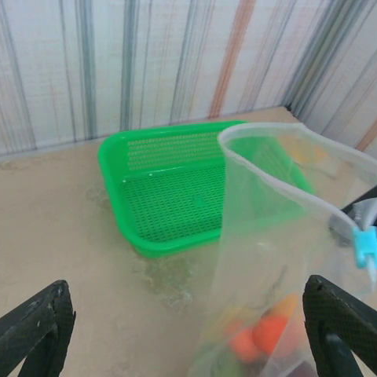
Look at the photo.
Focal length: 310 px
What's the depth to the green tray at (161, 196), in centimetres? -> 63
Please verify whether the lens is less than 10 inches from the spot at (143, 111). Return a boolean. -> False
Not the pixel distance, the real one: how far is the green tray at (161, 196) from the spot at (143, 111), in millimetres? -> 243
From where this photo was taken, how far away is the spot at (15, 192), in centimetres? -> 57
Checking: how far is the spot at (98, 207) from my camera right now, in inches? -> 23
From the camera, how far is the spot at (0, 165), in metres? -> 0.61
